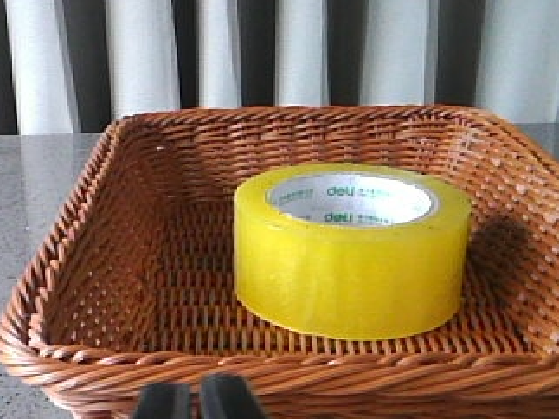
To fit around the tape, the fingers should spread 10.5 centimeters.
